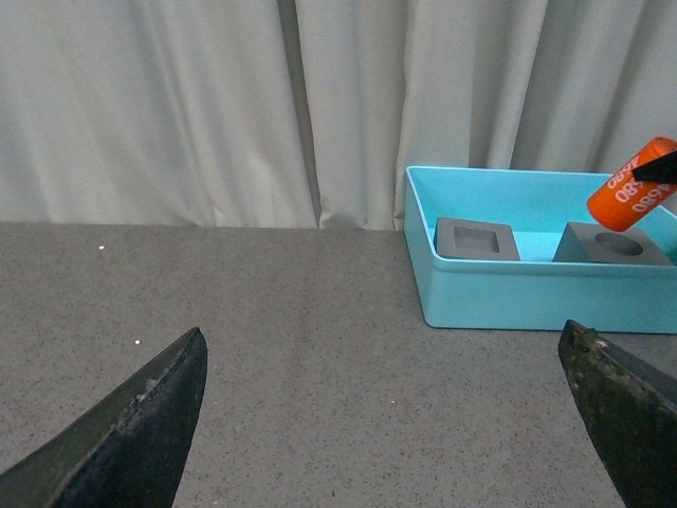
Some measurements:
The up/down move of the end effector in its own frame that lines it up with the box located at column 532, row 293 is 186 millimeters down.
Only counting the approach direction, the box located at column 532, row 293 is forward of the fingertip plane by 289 millimeters.
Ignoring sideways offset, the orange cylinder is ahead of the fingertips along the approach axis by 298 millimeters.
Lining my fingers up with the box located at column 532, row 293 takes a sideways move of 197 millimeters right.
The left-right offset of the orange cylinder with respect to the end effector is 266 millimeters right.
